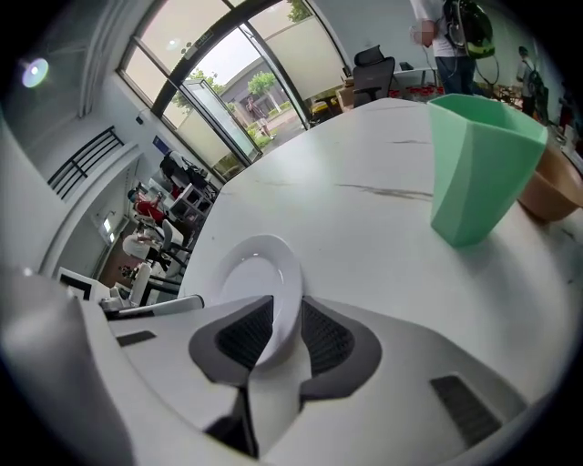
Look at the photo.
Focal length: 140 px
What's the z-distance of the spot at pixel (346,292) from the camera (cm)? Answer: roughly 10.1 centimeters
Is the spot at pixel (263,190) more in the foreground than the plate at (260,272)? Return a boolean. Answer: false
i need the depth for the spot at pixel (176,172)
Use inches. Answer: roughly 93.3 inches
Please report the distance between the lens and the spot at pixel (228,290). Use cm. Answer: roughly 17.2 centimeters
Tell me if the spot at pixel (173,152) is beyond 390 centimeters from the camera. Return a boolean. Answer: false
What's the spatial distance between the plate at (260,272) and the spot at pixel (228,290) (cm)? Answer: roughly 6.2 centimeters
